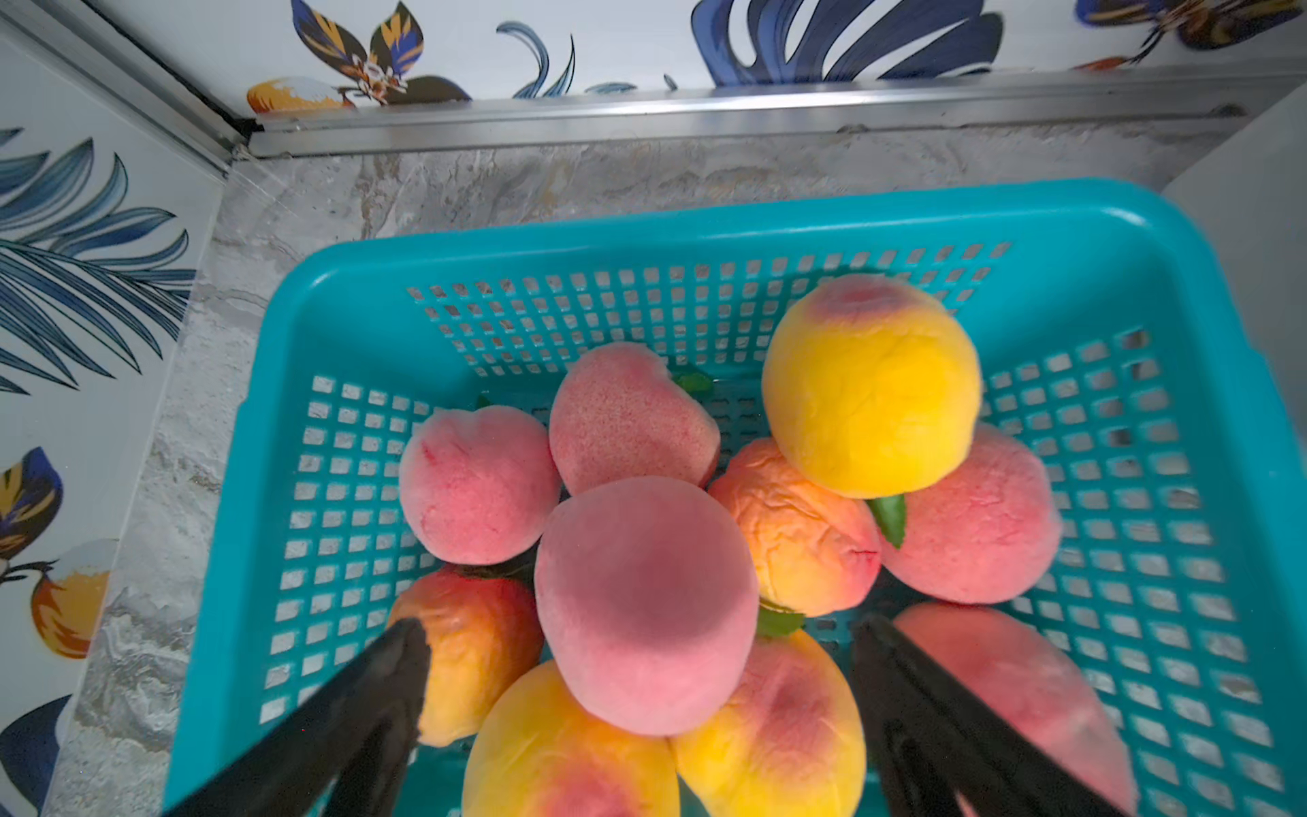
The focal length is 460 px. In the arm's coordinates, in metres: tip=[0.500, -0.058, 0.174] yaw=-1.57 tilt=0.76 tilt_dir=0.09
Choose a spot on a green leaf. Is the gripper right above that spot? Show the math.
Green leaf: at (896, 515)
Spot straight below the gripper: (668, 575)
Error right in the image ≈ 0.094 m
Error up in the image ≈ 0.026 m
Image right, in the arm's axes = (cos(yaw), sin(yaw)) = (cos(-1.57), sin(-1.57)) = (0.001, -1.000)
Image up, in the arm's axes = (-sin(yaw), cos(yaw)) = (1.000, 0.001)
Move = error right × image right + error up × image up = 0.094 × (0.001, -1.000) + 0.026 × (1.000, 0.001) = (0.026, -0.094) m
Target = tip + move = (0.500, -0.058) + (0.026, -0.094) = (0.526, -0.152) m
Length of the move = √(0.026² + (-0.094)²) = 0.098 m
Lined up (within 0.02 m)? 0.098 ≥ 0.02, so no
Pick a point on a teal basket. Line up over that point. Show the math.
Teal basket: at (1077, 279)
Spot straight below the gripper: (668, 575)
Error right in the image ≈ 0.161 m
Error up in the image ≈ 0.106 m
Image right, in the arm's axes = (cos(yaw), sin(yaw)) = (cos(-1.57), sin(-1.57)) = (0.001, -1.000)
Image up, in the arm's axes = (-sin(yaw), cos(yaw)) = (1.000, 0.001)
Move = error right × image right + error up × image up = 0.161 × (0.001, -1.000) + 0.106 × (1.000, 0.001) = (0.106, -0.161) m
Target = tip + move = (0.500, -0.058) + (0.106, -0.161) = (0.606, -0.219) m
Length of the move = √(0.106² + (-0.161)²) = 0.193 m
Lined up already (within 0.02 m)? 0.193 ≥ 0.02, so no
